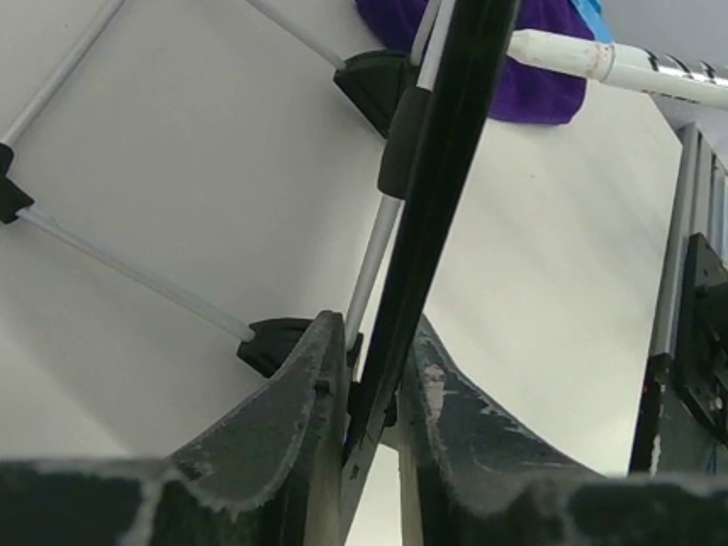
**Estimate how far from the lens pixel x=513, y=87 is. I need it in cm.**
47.6 cm, roughly.

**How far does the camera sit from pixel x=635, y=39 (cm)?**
About 75.7 cm from the camera.

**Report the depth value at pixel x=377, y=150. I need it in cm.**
Its depth is about 36.1 cm.

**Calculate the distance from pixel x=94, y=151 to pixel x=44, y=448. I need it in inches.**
Approximately 3.9 in.

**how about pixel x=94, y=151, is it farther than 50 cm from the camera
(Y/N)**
N

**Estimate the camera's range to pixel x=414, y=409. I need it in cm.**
Its depth is about 9.4 cm.

